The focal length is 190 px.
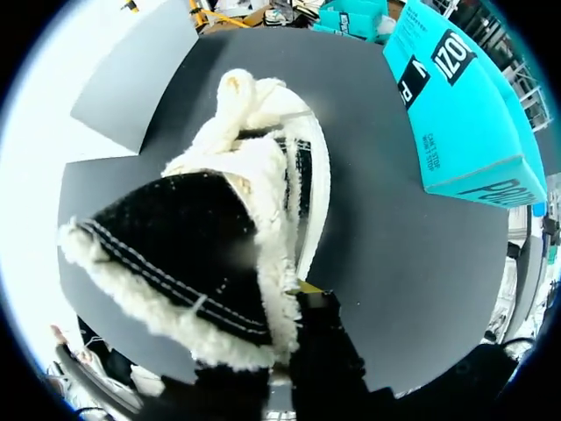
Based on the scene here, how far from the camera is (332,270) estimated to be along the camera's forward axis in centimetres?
18.2

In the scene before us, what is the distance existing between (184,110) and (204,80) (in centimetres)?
6.1

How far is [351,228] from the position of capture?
0.614 ft

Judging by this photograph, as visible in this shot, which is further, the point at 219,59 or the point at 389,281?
the point at 219,59

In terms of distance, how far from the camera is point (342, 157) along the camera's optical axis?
19.6 centimetres

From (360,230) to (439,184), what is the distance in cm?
11.6

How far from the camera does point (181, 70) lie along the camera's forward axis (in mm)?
219

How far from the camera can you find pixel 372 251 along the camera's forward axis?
184 millimetres

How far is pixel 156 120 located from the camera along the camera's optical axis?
0.680ft

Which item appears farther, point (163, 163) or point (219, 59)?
point (219, 59)

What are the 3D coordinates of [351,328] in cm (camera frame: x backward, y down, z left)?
(-17.3, 14.0, -8.1)

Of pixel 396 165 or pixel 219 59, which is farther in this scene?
pixel 219 59

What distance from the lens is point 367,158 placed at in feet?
0.641

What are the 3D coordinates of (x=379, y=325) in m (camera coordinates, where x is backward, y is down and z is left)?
(-0.172, 0.145, -0.122)

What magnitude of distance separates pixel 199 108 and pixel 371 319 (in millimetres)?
352

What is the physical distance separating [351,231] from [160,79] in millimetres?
358

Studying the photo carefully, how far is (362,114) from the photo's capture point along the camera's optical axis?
0.202 meters

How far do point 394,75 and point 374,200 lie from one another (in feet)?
0.769

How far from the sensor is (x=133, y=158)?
0.660ft

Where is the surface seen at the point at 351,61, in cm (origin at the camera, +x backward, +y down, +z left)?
(-21.4, -24.3, -11.5)

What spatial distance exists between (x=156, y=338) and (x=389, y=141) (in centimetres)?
42.7
